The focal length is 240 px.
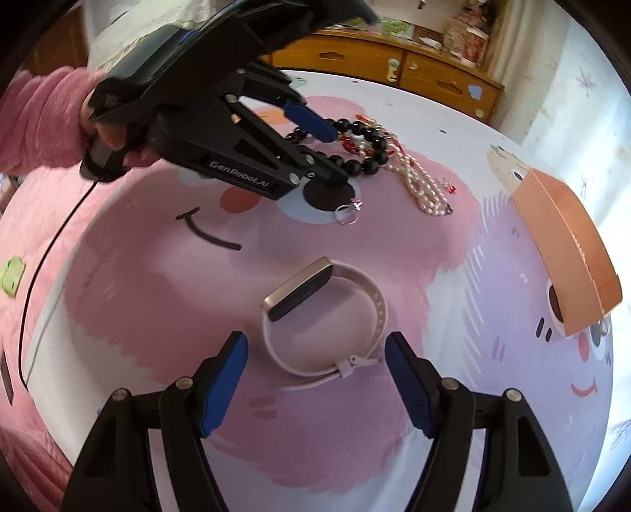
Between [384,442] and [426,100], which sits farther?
[426,100]

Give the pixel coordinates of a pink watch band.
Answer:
(375,311)

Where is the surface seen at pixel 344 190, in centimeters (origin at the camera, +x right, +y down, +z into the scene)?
(2.2, -6.5, 18.6)

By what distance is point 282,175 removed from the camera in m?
0.118

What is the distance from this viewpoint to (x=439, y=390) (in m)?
0.071

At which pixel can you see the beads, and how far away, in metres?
(370, 162), 0.186 metres

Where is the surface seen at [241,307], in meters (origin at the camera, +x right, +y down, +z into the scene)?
(-0.045, 0.021, 0.138)

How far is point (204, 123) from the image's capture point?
8.5 cm

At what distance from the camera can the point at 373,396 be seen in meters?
0.115

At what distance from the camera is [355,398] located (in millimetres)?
115

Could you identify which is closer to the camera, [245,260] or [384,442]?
[384,442]

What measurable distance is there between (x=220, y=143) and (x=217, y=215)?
0.087 meters

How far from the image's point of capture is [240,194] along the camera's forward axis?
181mm

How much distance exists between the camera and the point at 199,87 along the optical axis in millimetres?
69

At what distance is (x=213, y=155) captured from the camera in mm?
92

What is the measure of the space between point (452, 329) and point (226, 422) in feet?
0.477

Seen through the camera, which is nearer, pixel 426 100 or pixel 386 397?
pixel 386 397

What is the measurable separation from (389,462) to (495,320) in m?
0.119

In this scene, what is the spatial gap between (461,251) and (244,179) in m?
0.160
